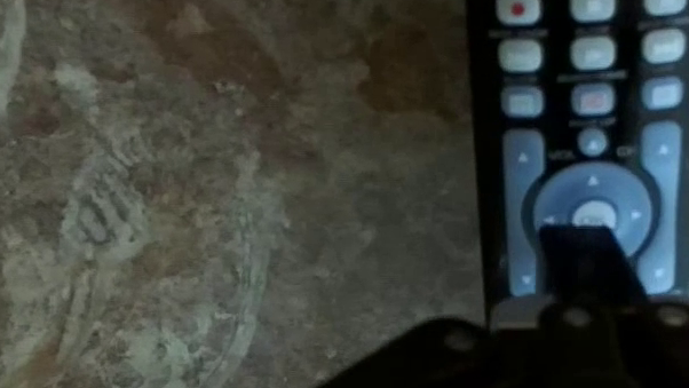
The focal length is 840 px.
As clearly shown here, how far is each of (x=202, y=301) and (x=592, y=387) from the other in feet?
0.47

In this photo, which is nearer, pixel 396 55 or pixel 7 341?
pixel 396 55

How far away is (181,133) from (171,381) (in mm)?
74

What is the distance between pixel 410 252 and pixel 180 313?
0.06 m

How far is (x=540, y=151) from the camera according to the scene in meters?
0.16

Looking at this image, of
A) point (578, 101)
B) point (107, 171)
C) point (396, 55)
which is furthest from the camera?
point (107, 171)

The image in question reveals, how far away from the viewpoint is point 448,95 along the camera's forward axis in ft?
0.64

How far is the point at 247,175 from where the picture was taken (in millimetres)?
210

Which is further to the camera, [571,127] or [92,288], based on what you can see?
[92,288]

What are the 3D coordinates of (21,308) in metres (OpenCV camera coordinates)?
(-0.085, 0.030, 0.234)

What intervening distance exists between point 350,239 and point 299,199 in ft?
0.05

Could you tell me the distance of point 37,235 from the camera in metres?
0.22

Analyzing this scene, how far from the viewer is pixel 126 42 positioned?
0.20 meters

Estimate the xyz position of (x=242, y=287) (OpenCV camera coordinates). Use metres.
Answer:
(-0.026, 0.024, 0.223)

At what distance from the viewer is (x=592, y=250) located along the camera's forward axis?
15.0cm

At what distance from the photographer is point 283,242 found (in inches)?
8.51

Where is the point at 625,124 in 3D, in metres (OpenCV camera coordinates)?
(0.054, -0.013, 0.157)

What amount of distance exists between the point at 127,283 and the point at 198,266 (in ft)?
0.07

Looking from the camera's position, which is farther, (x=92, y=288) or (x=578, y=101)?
(x=92, y=288)

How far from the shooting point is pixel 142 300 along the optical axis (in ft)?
0.75

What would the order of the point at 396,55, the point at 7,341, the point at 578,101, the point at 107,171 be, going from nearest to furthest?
the point at 578,101
the point at 396,55
the point at 107,171
the point at 7,341

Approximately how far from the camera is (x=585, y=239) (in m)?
0.15

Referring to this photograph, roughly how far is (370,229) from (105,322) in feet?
0.25
